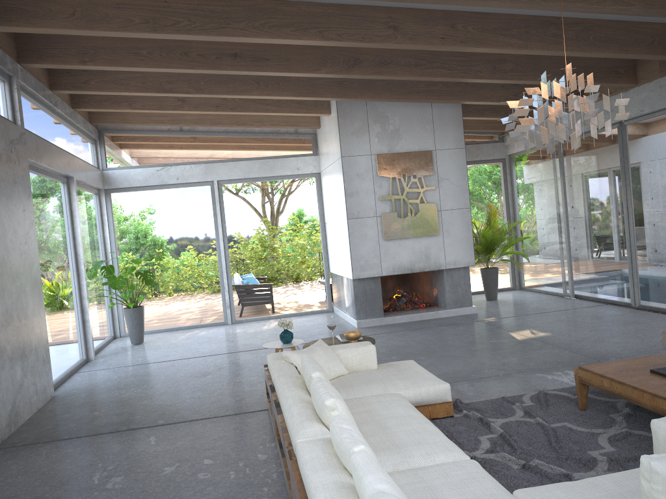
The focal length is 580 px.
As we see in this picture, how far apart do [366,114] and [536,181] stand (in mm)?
3797

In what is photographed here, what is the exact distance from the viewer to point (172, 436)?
4.73 meters

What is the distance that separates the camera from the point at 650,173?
7.97 metres

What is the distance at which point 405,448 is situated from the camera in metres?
3.21

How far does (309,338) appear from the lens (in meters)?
8.50

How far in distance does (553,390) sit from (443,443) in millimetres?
2124

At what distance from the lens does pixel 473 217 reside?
1161cm

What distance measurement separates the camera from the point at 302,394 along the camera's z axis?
3717 millimetres

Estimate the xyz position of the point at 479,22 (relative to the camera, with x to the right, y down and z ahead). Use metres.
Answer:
(1.56, -2.43, 6.16)

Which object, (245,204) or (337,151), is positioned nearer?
(337,151)

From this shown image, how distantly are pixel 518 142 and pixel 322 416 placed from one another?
927 cm

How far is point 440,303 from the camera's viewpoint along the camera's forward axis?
967 cm

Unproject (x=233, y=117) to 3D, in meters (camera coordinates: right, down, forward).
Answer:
(-1.75, -2.34, 10.18)

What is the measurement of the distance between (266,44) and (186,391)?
13.5 ft

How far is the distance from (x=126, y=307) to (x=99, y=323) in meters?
0.52

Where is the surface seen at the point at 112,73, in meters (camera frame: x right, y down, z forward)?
(-2.95, -2.37, 7.74)

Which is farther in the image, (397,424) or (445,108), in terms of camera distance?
(445,108)

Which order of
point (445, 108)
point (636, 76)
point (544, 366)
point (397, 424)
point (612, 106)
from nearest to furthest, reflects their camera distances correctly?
point (397, 424) < point (544, 366) < point (636, 76) < point (612, 106) < point (445, 108)

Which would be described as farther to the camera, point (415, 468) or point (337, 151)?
point (337, 151)

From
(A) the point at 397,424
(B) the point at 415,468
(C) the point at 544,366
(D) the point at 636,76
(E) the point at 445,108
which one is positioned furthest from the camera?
(E) the point at 445,108

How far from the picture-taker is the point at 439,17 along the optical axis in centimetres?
608

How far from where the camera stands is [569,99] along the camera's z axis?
357 cm

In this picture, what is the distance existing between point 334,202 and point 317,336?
2437 mm
